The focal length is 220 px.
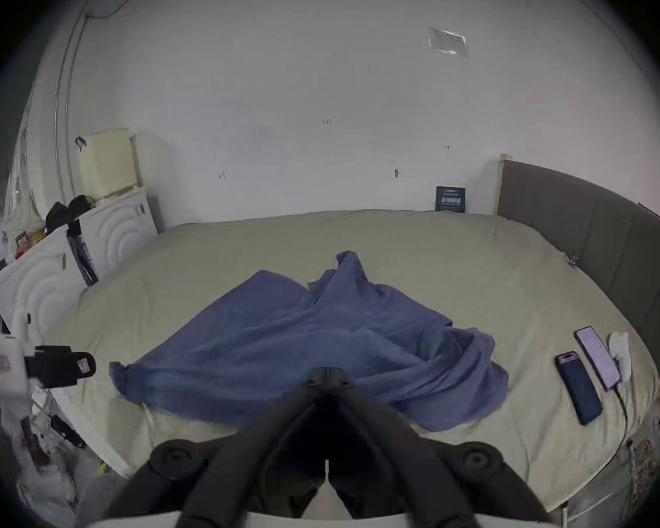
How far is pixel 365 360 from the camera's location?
297 millimetres

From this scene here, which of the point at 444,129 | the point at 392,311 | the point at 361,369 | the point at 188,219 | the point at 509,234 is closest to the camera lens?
the point at 361,369

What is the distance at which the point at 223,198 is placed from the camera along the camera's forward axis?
1.190 metres

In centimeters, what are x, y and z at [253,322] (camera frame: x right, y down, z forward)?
(-14.4, 10.8, 38.3)

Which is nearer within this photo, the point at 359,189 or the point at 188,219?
the point at 359,189

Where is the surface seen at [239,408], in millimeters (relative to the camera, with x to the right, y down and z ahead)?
(-118, 183, 223)

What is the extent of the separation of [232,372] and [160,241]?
43.33 inches

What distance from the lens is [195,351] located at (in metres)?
0.313

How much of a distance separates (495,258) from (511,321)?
0.269 m

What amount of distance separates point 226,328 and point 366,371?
266 millimetres

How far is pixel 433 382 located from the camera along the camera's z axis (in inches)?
8.68

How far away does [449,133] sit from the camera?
87.9cm

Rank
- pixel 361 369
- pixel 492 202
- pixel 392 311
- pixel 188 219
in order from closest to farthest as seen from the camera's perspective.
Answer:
1. pixel 361 369
2. pixel 392 311
3. pixel 492 202
4. pixel 188 219

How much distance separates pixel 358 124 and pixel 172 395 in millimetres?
1187

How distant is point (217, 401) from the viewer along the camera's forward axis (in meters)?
0.224

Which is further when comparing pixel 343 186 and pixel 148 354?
pixel 343 186

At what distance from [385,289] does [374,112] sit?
36.27 inches

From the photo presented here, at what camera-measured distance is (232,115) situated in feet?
3.112

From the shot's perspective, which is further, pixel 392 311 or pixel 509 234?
pixel 509 234

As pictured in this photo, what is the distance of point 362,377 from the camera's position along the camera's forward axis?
25.5 cm

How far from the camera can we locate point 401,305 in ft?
1.277

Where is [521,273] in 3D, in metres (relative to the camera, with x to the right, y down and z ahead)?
(0.510, 0.019, 0.434)

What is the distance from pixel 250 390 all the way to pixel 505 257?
2.365 feet
